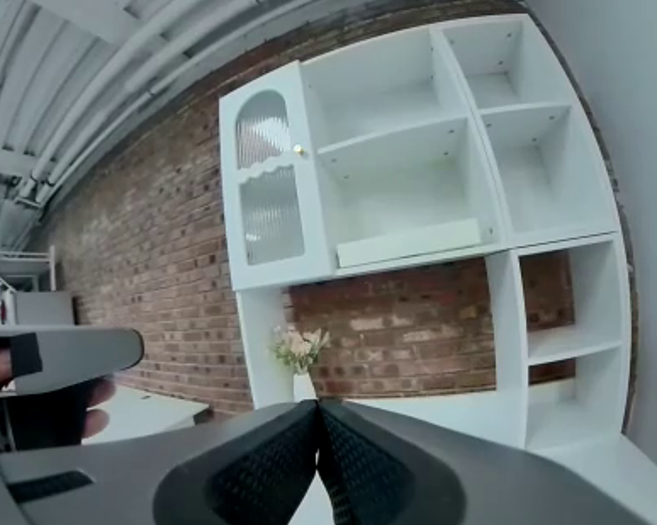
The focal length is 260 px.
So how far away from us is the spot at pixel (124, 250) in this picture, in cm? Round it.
142cm or so.

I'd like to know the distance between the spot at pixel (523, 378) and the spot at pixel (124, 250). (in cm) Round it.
Roughly 204cm in a straight line.

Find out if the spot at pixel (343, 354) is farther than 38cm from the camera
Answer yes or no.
yes

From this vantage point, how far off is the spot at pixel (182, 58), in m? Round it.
It's about 1.22m away.

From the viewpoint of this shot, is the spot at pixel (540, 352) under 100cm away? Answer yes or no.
yes

